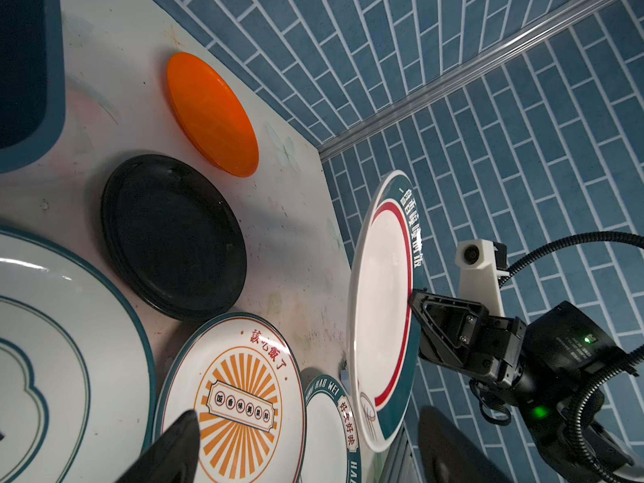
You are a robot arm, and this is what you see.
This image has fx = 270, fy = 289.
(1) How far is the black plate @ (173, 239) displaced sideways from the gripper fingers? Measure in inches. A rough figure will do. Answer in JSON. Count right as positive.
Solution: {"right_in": -5}
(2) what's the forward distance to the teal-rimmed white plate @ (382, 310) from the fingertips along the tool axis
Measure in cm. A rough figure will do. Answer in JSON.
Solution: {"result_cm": 11}
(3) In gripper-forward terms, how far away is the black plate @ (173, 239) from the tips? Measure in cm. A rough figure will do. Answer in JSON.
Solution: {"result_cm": 18}
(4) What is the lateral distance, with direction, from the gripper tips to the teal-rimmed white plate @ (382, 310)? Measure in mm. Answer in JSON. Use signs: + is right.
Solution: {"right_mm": 60}
